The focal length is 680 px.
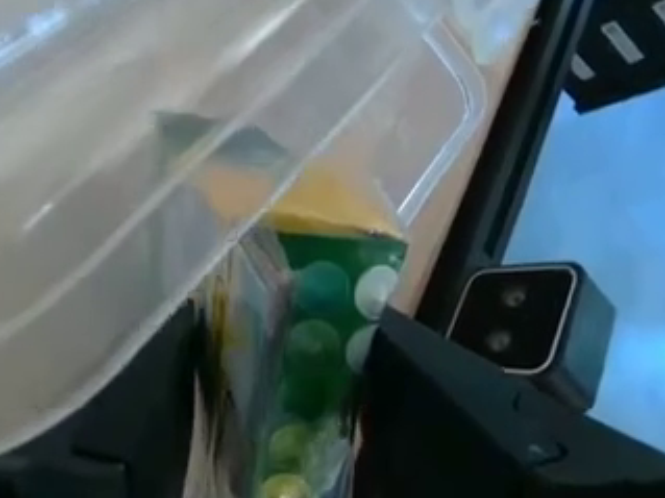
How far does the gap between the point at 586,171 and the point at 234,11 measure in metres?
1.673

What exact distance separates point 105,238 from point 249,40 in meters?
0.096

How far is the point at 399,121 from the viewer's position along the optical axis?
0.290 meters

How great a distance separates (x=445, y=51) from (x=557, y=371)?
0.520ft

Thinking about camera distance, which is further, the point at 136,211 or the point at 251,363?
the point at 136,211

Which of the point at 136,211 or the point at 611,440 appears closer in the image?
the point at 611,440

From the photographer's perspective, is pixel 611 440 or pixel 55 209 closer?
pixel 611 440

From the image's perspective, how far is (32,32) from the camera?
0.190 metres

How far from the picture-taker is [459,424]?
0.072m

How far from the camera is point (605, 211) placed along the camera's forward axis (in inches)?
71.13

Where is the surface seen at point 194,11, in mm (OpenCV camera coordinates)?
(-48, -84, 230)

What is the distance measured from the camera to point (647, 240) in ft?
6.249

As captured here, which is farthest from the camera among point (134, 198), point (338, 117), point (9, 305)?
point (338, 117)

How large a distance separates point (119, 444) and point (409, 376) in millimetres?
37

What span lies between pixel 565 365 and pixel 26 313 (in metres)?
0.166

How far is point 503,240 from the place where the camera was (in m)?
0.310

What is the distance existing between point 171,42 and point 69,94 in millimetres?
44

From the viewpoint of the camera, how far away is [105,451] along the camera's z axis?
0.195ft

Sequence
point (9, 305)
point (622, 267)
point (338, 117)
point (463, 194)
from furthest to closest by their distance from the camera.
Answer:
point (622, 267), point (463, 194), point (338, 117), point (9, 305)

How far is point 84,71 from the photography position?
0.651 ft

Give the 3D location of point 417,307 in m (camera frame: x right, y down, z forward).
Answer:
(0.033, 0.023, 0.281)

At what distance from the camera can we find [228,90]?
0.236m

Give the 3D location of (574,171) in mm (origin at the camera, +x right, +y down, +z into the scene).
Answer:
(571, -189, 1748)
